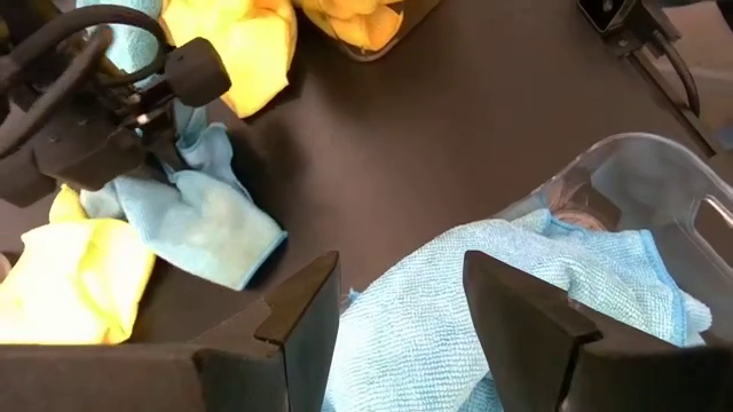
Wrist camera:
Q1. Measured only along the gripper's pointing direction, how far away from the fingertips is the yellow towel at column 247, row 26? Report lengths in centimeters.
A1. 29.6 cm

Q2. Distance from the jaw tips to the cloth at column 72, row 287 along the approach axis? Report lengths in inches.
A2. 7.1 in

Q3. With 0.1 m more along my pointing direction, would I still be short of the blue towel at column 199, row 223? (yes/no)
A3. yes

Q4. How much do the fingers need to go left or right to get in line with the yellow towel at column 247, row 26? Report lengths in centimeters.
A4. left 12.8 cm

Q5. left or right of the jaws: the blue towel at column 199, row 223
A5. left

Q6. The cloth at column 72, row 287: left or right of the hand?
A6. left

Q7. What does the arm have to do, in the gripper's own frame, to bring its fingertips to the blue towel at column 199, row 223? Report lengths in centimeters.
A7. left 14.8 cm, down 5.7 cm, forward 17.9 cm

